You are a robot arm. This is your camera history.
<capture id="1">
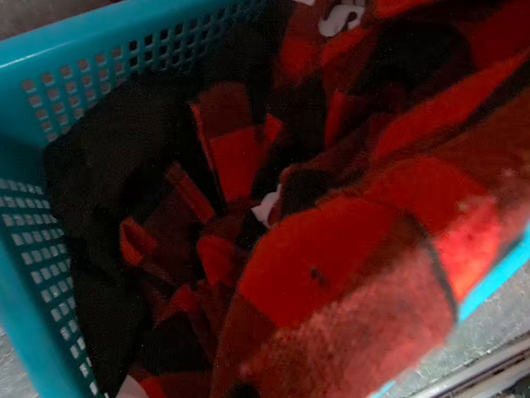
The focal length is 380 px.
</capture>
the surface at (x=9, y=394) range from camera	24.4 centimeters
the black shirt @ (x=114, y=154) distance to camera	20.1 centimeters
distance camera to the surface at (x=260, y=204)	19.1 centimeters
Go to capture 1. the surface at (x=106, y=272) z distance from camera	20.8 centimeters
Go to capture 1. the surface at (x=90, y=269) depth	20.9 centimeters
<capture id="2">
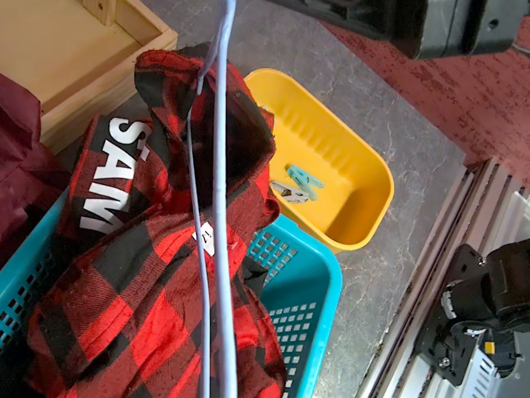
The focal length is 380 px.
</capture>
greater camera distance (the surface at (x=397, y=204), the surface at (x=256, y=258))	the surface at (x=397, y=204)
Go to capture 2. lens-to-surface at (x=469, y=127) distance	73.9 centimeters
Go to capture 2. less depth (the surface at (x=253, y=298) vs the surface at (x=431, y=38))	the surface at (x=431, y=38)
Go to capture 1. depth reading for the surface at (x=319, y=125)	17.6 centimeters
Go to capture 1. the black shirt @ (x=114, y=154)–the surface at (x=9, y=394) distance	18.2 centimeters
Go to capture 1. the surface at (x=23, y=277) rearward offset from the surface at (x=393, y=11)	3.0 centimeters
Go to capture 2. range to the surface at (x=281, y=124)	57.7 centimeters
